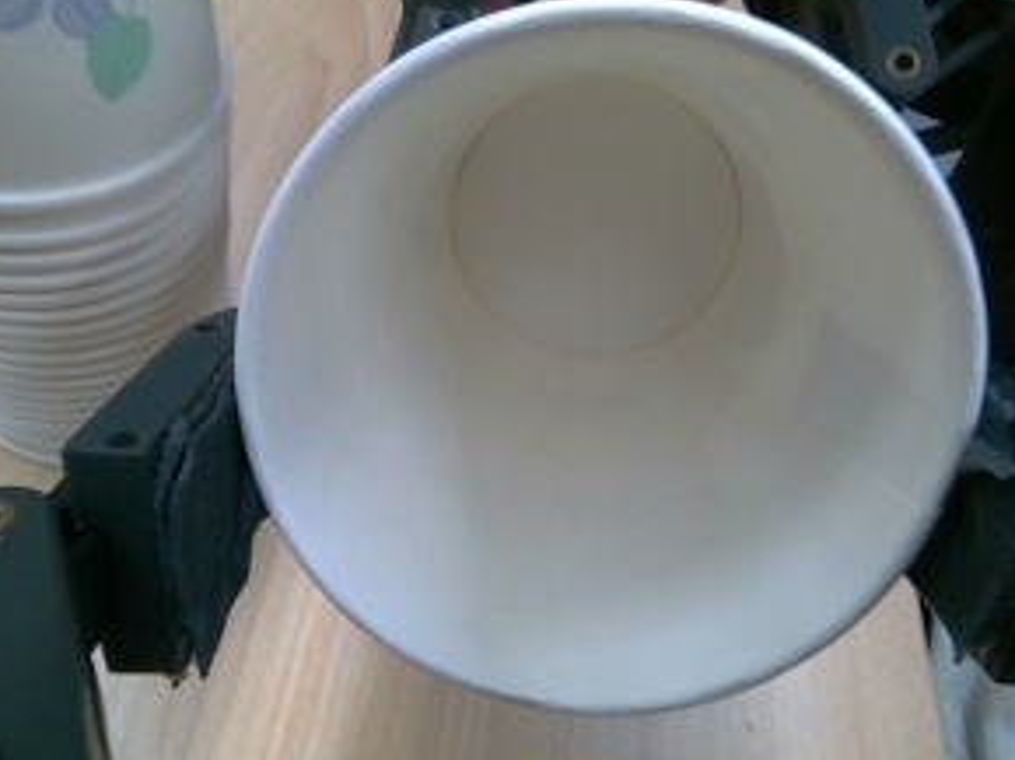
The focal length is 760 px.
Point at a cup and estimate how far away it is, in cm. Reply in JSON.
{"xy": [614, 351], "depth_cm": 14.3}
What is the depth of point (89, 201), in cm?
12.9
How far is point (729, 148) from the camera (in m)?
0.11
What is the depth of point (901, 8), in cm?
9.3
